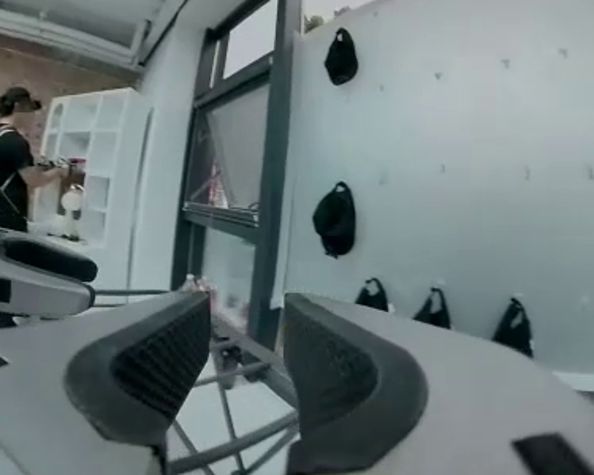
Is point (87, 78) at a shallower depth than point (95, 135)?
No.
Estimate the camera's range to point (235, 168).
About 1.42 m.
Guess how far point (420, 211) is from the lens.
About 0.71 m.
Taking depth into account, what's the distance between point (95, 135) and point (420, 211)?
About 2.03 m.
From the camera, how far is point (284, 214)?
About 1.03 m.
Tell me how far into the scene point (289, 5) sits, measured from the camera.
About 0.87 m.
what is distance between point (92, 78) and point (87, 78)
About 0.05 m.
